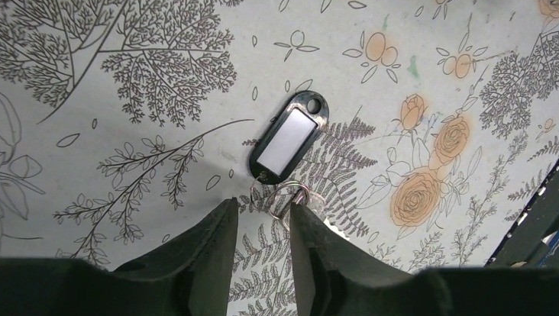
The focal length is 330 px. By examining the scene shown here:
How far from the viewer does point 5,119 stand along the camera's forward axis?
11.0 centimetres

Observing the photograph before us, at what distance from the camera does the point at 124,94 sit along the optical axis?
0.122m

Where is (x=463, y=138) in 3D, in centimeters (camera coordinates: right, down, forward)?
(11.2, -1.2, 20.5)

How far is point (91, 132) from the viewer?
0.399ft

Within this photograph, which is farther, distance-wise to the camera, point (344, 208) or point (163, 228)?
point (344, 208)

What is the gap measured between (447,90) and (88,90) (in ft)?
0.584

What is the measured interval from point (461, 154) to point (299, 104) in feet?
0.398

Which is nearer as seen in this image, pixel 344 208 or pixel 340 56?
pixel 340 56

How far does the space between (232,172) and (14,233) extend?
0.090 m

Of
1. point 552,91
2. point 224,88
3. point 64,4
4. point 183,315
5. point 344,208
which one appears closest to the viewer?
point 183,315

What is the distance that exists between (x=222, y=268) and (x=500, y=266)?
265 millimetres

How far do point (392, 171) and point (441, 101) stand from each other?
1.86 inches

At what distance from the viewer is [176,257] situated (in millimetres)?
82

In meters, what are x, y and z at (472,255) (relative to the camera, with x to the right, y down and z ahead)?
(0.147, 0.074, 0.252)

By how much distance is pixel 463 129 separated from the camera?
0.203m

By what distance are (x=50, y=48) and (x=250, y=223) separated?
0.358ft

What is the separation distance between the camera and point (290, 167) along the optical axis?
0.158 m

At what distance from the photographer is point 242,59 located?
0.136 metres

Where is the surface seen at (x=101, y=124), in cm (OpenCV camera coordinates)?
(-6.8, -1.3, 12.2)

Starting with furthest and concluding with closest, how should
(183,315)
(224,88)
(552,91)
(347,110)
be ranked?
(552,91) > (347,110) > (224,88) > (183,315)

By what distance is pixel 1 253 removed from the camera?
122mm

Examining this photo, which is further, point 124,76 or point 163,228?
point 163,228

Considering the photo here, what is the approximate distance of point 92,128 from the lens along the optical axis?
12.1cm
